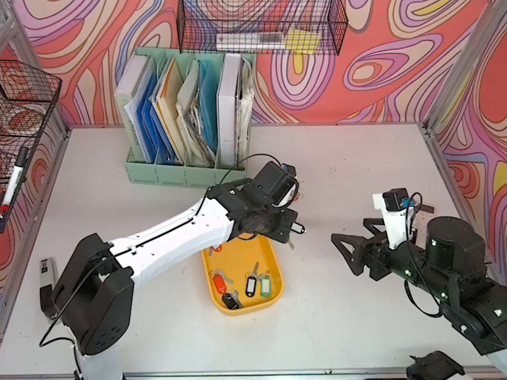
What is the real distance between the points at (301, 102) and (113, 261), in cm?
87.4
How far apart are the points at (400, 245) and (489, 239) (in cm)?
56.3
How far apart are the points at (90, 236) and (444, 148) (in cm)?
113.1
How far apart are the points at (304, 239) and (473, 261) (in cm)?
48.9
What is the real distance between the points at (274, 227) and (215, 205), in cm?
19.1
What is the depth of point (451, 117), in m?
1.172
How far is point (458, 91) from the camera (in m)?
1.132
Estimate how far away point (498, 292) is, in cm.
51.2
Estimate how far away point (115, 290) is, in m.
0.442
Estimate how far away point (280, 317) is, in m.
0.860
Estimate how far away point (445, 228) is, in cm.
53.7
